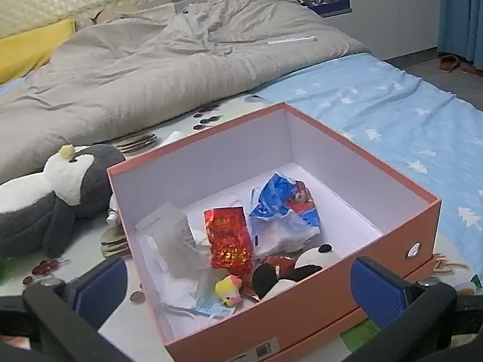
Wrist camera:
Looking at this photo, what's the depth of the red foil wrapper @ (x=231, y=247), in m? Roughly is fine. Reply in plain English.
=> The red foil wrapper @ (x=231, y=247) has a depth from the camera of 0.49 metres.
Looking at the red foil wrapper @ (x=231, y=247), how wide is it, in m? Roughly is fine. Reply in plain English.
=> Measured across, the red foil wrapper @ (x=231, y=247) comes to 0.05 metres.
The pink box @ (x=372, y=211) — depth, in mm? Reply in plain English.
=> From where the picture was taken, the pink box @ (x=372, y=211) is about 510 millimetres away.
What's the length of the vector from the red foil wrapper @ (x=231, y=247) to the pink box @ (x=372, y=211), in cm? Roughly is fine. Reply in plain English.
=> As the crow flies, the red foil wrapper @ (x=231, y=247) to the pink box @ (x=372, y=211) is 20 centimetres.
